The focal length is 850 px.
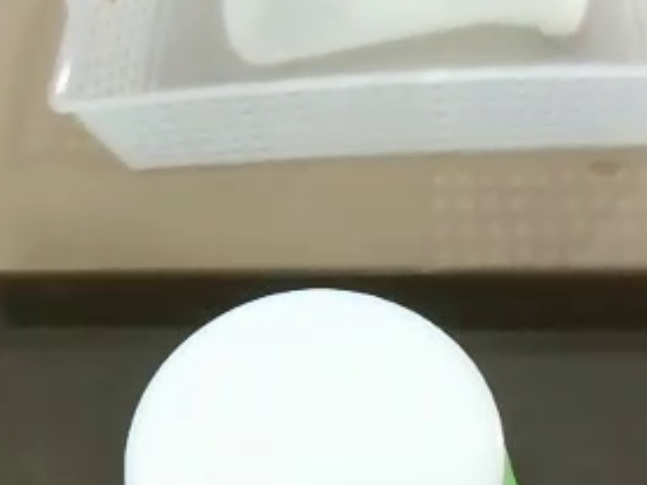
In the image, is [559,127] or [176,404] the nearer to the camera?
[176,404]

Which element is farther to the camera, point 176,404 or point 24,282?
point 24,282

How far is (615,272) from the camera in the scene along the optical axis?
1.074 ft

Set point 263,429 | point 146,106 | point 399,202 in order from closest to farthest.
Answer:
1. point 263,429
2. point 146,106
3. point 399,202

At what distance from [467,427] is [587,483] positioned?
237 millimetres

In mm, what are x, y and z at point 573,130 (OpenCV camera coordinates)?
(112, -51, 369)

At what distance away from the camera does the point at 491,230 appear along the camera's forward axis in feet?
1.233

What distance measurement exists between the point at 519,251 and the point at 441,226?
3.7cm

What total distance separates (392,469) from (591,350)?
0.256 meters

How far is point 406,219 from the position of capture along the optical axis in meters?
0.385

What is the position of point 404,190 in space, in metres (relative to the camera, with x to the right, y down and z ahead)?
(0.037, -0.024, 0.391)

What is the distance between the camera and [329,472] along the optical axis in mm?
105

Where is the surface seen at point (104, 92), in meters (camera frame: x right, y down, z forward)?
(-0.105, -0.073, 0.395)

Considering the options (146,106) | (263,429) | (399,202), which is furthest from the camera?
(399,202)

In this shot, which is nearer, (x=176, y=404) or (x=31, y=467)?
(x=176, y=404)

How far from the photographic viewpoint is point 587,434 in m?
0.326

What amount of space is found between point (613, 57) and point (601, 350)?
15.4cm

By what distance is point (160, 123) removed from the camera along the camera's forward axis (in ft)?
1.213

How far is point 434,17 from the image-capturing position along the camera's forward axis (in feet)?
1.305

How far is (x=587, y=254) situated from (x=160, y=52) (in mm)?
249

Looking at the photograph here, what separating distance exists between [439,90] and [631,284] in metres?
0.111

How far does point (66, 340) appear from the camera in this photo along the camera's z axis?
0.383 meters

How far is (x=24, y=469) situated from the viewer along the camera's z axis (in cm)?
35.9
